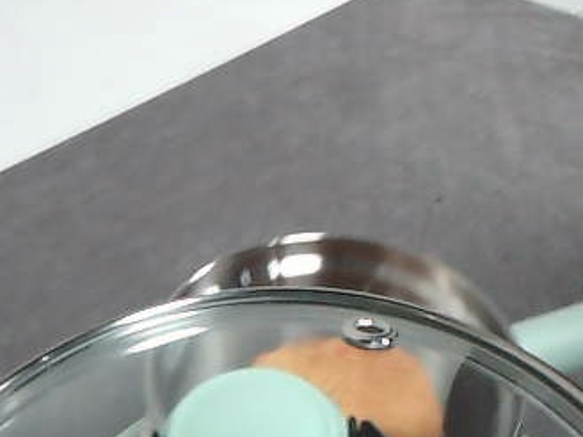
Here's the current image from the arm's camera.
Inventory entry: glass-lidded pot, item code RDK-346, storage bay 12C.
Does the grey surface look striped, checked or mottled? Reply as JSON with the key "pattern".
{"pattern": "mottled"}
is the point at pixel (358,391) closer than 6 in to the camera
no
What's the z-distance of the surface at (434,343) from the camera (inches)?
about 7.5 in
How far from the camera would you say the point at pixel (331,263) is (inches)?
about 15.3 in
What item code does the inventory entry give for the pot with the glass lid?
RDK-346
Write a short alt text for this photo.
Glass lid over a metal pot
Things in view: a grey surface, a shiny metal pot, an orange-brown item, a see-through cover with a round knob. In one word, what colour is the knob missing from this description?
Mint
